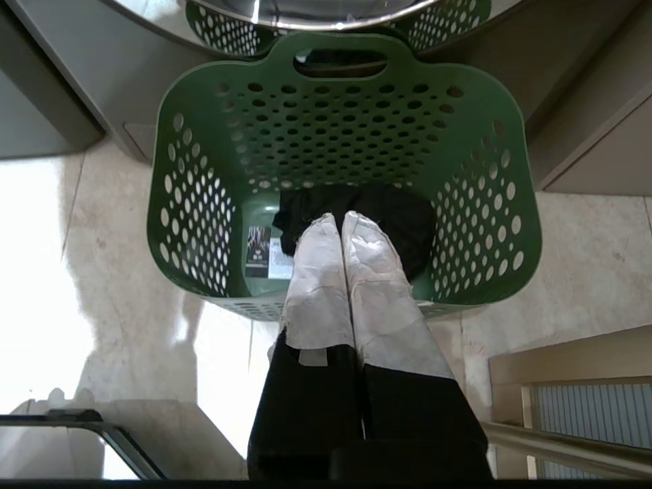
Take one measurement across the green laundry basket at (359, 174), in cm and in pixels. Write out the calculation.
Actual size ≈ 38.4 cm
Edge pixels: (152, 179), (529, 171)
Size in the image = √((529 - 152)² + (179 - 171)²) = 377 px
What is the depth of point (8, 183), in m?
0.77
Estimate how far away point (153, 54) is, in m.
0.49
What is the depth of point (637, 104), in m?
0.52
